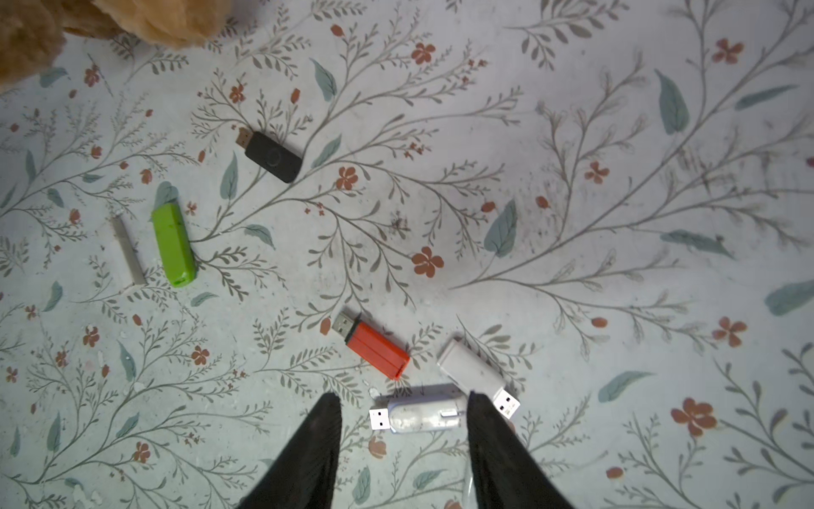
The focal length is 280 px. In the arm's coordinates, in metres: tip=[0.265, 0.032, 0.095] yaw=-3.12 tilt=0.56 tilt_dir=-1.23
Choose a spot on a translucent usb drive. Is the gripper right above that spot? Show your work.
Translucent usb drive: pixel (419, 414)
Where the gripper would land: (431, 345)
Offset right in the image: about -0.007 m
Offset up in the image: about -0.036 m
Image right, in the arm's axes = (cos(yaw), sin(yaw)) = (cos(-3.12), sin(-3.12)) = (-1.000, -0.022)
Image up, in the arm's axes = (-sin(yaw), cos(yaw)) = (0.022, -1.000)
Move = offset right * image right + offset up * image up = -0.007 * (-1.000, -0.022) + (-0.036) * (0.022, -1.000) = (0.006, 0.036) m
Target = tip + move = (0.265, 0.032) + (0.006, 0.036) = (0.271, 0.068) m
Distance to move = sqrt(0.006^2 + 0.036^2) = 0.036 m
Lined up (within 0.02 m)? 0.036 >= 0.02, so no
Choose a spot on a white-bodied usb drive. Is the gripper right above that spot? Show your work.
White-bodied usb drive: pixel (471, 371)
Where the gripper would land: (431, 345)
Offset right in the image: about 0.024 m
Offset up in the image: about -0.011 m
Image right, in the arm's axes = (cos(yaw), sin(yaw)) = (cos(-3.12), sin(-3.12)) = (-1.000, -0.022)
Image up, in the arm's axes = (-sin(yaw), cos(yaw)) = (0.022, -1.000)
Move = offset right * image right + offset up * image up = 0.024 * (-1.000, -0.022) + (-0.011) * (0.022, -1.000) = (-0.024, 0.010) m
Target = tip + move = (0.265, 0.032) + (-0.024, 0.010) = (0.241, 0.042) m
Distance to move = sqrt((-0.024)^2 + 0.010^2) = 0.026 m
Lined up (within 0.02 m)? 0.026 >= 0.02, so no
